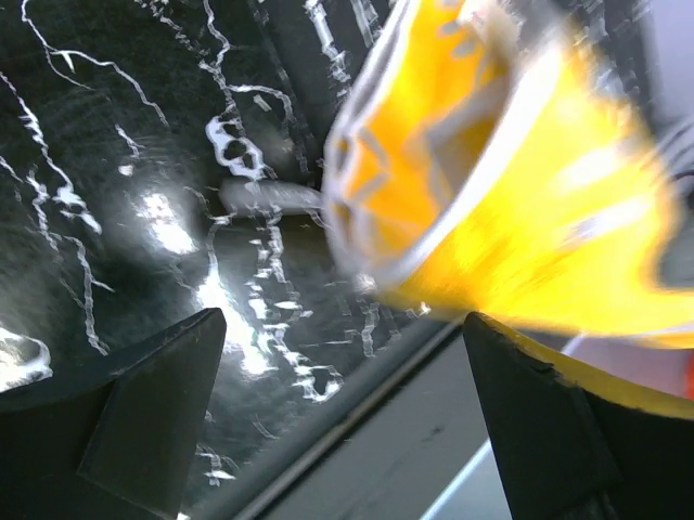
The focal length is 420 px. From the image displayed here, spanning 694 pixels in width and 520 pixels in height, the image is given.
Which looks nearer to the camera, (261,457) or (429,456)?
(261,457)

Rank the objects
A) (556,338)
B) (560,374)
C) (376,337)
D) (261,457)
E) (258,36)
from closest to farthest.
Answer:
(560,374) → (258,36) → (261,457) → (376,337) → (556,338)

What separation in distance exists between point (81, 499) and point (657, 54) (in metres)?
0.72

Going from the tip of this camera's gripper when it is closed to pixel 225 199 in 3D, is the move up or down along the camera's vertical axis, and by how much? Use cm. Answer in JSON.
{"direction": "up", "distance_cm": 5.8}

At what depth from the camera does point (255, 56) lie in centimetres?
25.8

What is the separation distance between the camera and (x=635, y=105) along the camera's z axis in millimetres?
528

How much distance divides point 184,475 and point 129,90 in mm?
199

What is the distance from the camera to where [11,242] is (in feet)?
0.66

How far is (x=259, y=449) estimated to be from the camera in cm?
28.4

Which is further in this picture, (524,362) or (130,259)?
(130,259)

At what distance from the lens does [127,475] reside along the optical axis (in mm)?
85

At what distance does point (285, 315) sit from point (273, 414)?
68mm

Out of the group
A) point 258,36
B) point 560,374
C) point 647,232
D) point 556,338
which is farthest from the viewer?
point 556,338

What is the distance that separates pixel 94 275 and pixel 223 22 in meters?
0.16

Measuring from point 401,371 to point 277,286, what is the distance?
0.14m

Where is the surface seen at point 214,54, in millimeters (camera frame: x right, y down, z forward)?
(-79, -122, 245)

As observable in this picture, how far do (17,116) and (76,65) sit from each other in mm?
38

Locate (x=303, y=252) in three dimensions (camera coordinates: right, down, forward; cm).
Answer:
(-3.1, -0.8, 28.9)

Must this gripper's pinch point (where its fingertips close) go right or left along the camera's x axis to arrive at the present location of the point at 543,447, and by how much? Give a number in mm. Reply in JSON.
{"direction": "right", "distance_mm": 44}

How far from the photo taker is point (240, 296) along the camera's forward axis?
0.27 metres

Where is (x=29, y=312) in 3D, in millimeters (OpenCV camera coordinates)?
(-159, 24, 208)

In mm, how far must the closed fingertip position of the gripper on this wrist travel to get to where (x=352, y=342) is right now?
174

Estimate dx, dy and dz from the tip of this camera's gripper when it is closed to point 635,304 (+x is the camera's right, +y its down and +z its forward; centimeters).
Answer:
(10.6, -0.4, 0.2)

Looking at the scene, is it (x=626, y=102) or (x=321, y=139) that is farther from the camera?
(x=626, y=102)

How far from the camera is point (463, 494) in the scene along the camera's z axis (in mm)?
402

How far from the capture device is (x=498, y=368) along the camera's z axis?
0.382 ft

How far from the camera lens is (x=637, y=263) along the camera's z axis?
0.14m
